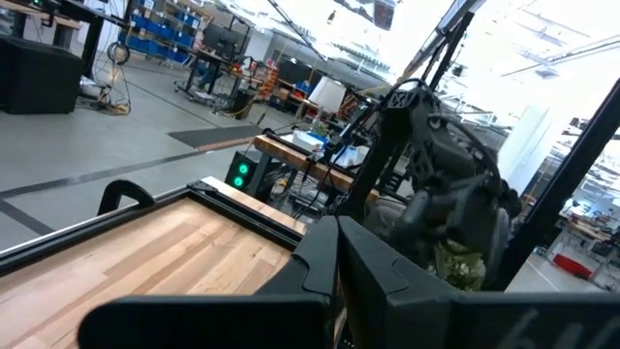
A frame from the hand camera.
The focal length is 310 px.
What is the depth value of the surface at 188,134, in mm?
3911 mm

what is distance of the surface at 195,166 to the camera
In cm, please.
319.0 cm

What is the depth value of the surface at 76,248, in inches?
19.0 in

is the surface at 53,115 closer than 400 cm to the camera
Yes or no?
Yes

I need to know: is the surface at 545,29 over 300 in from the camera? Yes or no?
No

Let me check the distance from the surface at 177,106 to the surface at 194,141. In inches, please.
62.0 in

